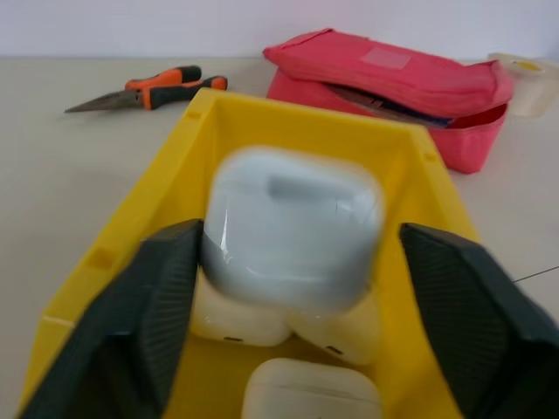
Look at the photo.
### What distance separates the point at x=512, y=69 from the camera (inches)? No need to be exact. Number only.
18

### Find the depth of the point at x=295, y=341. [inches] No need to be exact. Number only.
6

### How much larger is the depth of the point at x=73, y=120 than that of the point at x=369, y=324 (inches)? No need to be exact. Number only.
6

### What's the depth to the white case at x=293, y=230 (inches)? No need to be exact. Number only.
4

### Estimate how far the white case at x=293, y=230 lies from the point at x=73, y=120 in the physical scene. [inches] No need to be exact. Number only.
11

### What is the depth value of the point at x=448, y=272 (inches)? No need to be exact. Number only.
3

